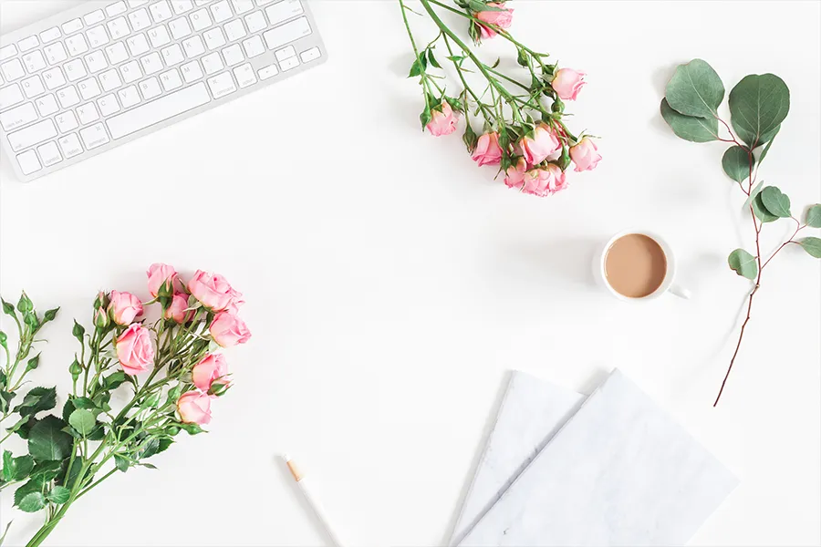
**What would the pink rose @ <213, 291> measure tip to tip?
a: 0.046 m
b: 0.021 m
c: 0.100 m**
a

**Determine the length of the white ceramic mug.
a: 0.230 m
b: 0.091 m
c: 0.144 m
d: 0.057 m**
b

**What size is the keyboard key @ <158, 110> along its longest edge?
a: 0.339 m
b: 0.091 m
c: 0.176 m
d: 0.655 m**
b

**Give me the depth of the pink rose @ <213, 291>.
a: 1.343 m
b: 0.729 m**
b

